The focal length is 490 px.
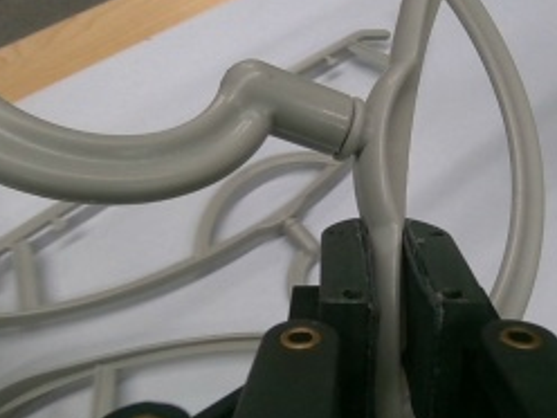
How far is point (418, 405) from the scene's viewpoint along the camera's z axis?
78 millimetres

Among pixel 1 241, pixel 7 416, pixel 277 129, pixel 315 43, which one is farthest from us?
pixel 315 43

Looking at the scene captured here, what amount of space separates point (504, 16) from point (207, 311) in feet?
1.15

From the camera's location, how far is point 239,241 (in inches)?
12.34

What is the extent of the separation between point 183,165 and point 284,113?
0.02 metres

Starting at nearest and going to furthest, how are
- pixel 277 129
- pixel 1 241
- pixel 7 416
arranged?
pixel 277 129 → pixel 7 416 → pixel 1 241

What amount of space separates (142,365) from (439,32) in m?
0.34

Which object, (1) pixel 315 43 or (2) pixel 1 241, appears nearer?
(2) pixel 1 241

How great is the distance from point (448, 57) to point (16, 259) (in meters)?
0.35

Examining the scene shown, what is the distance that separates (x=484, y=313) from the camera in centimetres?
7.2

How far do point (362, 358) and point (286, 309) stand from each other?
0.22m

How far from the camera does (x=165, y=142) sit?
0.08 meters

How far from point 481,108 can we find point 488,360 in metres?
0.34

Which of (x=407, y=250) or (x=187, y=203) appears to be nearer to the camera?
(x=407, y=250)

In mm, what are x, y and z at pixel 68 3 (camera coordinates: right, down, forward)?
(-573, -565, 1440)

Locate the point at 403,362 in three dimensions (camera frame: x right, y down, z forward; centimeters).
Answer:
(2.3, 2.8, 8.7)

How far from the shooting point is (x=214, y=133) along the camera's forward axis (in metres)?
0.08

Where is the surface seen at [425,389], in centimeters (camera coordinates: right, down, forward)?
(2.4, 2.9, 7.5)

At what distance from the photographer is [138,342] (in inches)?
11.59

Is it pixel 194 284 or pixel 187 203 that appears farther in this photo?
pixel 187 203

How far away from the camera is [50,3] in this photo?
144.4 centimetres

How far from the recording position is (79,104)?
0.40 meters

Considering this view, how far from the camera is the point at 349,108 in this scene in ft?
0.28
